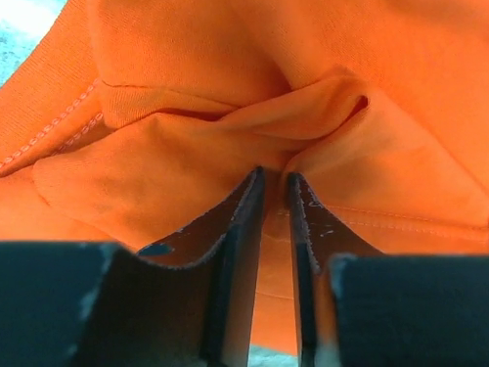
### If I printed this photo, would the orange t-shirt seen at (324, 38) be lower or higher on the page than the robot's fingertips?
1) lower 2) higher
2

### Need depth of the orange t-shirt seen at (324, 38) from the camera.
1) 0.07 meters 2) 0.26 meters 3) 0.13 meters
3

